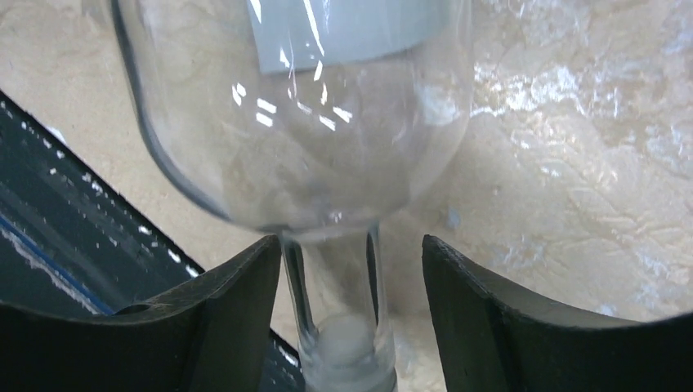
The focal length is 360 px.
Identify whichever of point (x=555, y=237) and point (x=20, y=89) lies farther from the camera. -> point (x=20, y=89)
In this image, is point (x=436, y=128) over 10 cm away from the camera? Reply YES or NO. -> YES
Does the gap between the lens and point (x=464, y=54) exceed 8 cm? Reply YES or NO. -> YES
Check whether the distance from the camera to point (x=335, y=207) exceeds 30 cm. Reply YES or NO. -> NO
please estimate depth for point (x=536, y=144)
In cm, please. -> 13.9 cm
I'm wondering how far point (x=436, y=128) is from point (x=335, y=207). In cm, please. -> 5.3 cm
If you measured straight from point (x=574, y=251) to point (x=555, y=237) with a ruler, what would you get, in cm? -> 1.0 cm
